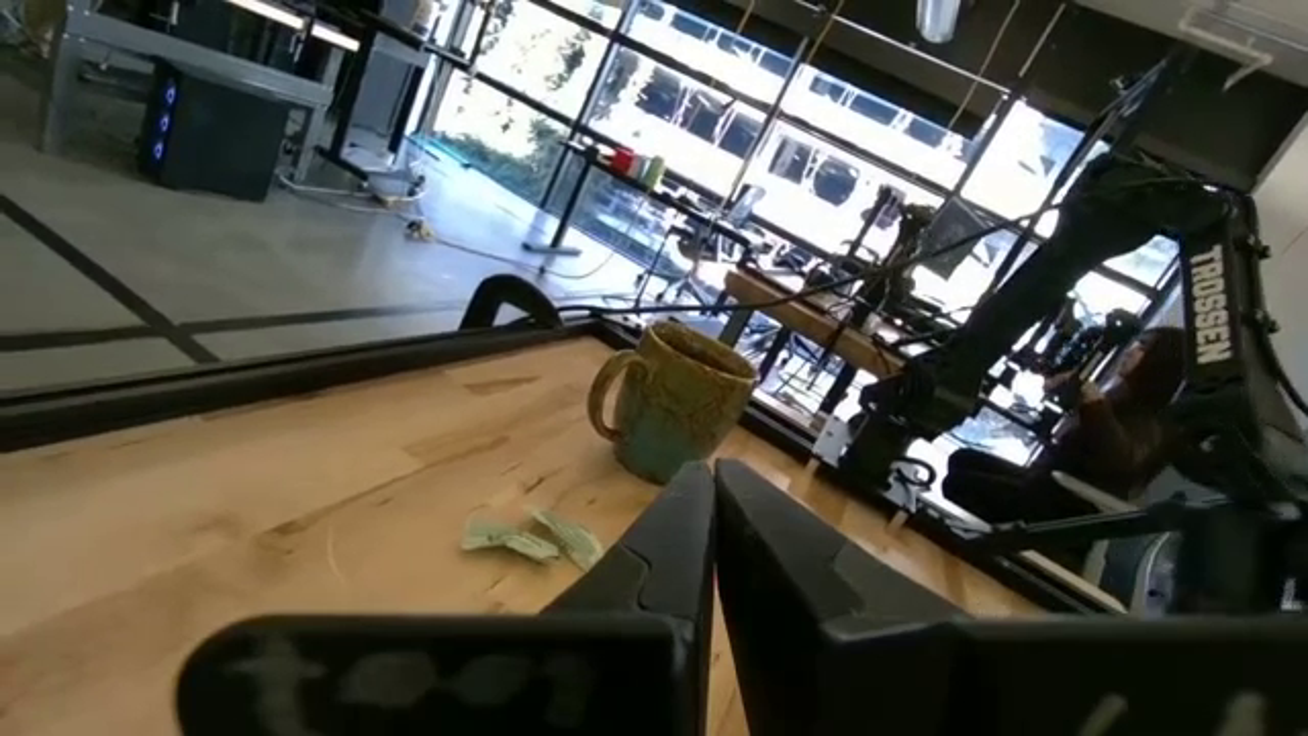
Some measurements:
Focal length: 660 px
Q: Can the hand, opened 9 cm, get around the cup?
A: Nope
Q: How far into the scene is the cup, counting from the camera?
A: 49.8 cm
